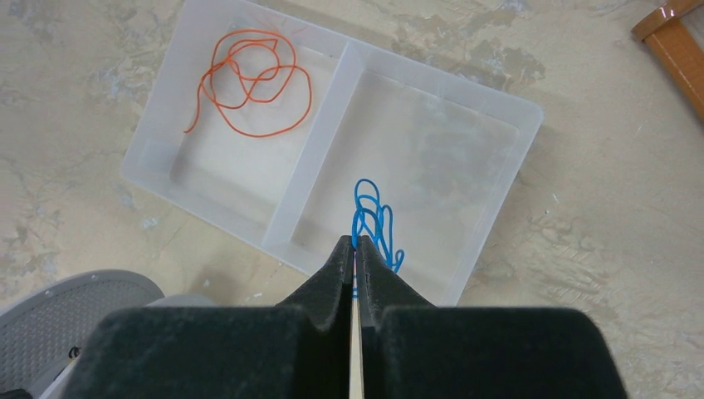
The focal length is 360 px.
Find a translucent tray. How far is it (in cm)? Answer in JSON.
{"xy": [409, 128], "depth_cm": 30.5}
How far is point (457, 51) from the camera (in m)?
0.300
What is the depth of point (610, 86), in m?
0.275
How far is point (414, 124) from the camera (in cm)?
30.4
